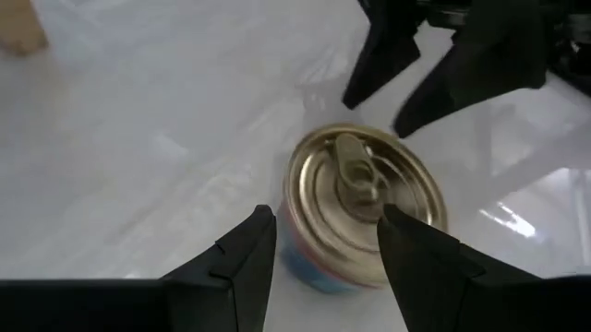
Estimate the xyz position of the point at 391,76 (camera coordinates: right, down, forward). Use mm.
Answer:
(71, -71, 227)

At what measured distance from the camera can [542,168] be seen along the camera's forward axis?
0.981ft

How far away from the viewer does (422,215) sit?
145 mm

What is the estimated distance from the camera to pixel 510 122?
32.8 centimetres

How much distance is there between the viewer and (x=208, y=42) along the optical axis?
0.810 ft

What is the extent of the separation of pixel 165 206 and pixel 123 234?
0.97 inches

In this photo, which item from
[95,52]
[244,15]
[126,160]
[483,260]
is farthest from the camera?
[244,15]

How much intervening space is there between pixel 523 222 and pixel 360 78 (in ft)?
0.600

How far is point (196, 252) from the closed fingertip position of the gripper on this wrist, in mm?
83

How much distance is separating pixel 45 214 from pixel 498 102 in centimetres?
41.9

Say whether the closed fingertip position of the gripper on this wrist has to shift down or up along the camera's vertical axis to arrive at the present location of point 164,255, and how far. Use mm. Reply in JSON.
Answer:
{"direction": "down", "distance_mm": 25}

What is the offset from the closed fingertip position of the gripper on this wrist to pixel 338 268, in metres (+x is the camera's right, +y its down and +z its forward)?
(0.006, 0.021, 0.010)

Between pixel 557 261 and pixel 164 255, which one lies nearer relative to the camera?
pixel 164 255

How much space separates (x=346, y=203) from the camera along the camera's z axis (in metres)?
0.134

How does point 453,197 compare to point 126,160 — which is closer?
point 126,160

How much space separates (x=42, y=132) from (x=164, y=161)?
66 mm

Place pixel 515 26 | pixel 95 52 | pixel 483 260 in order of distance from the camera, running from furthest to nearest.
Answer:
pixel 95 52 > pixel 515 26 > pixel 483 260

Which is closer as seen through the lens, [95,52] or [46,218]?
[46,218]

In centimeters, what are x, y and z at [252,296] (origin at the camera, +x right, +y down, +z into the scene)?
(-1.1, 3.1, 7.3)

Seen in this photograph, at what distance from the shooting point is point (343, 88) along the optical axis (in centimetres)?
26.9

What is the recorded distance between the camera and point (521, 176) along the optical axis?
28.1 cm

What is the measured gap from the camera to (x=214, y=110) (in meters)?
0.211

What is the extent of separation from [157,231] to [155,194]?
2.2cm

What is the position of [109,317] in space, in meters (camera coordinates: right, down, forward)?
(-0.023, 0.018, 0.036)

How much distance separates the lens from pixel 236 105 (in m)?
0.220

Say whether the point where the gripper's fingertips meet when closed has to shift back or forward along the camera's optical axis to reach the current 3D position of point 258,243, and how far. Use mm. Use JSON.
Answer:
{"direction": "back", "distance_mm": 33}

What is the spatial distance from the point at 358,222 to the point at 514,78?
124 mm
